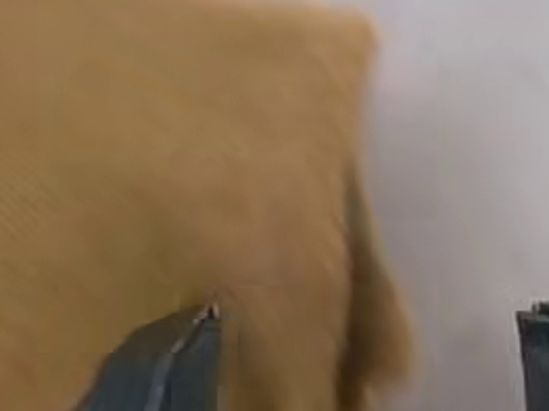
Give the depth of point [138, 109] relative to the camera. 0.118 m
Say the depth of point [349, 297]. 0.111 m
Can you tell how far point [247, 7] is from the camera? 0.128 m
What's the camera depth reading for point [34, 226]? 0.109 m
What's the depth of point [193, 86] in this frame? 0.119 m
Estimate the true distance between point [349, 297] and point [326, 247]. 0.011 m
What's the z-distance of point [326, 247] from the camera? 0.104 m
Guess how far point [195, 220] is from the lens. 0.103 m
